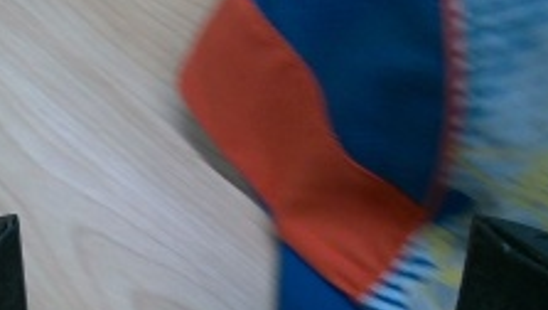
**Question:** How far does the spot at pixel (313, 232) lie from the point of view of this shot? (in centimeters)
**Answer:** Approximately 15.9 cm

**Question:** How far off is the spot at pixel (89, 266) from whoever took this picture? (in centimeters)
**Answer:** Approximately 14.9 cm

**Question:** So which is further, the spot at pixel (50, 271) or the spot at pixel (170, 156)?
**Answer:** The spot at pixel (170, 156)

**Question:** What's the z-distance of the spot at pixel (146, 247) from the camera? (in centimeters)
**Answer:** Approximately 15.5 cm

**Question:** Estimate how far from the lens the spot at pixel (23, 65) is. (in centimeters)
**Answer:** Approximately 17.6 cm

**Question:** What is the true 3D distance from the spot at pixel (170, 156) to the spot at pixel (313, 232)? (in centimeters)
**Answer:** Approximately 5.1 cm

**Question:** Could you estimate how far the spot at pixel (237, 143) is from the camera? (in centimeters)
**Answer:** Approximately 16.4 cm

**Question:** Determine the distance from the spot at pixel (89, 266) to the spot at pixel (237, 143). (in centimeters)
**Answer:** Approximately 5.8 cm

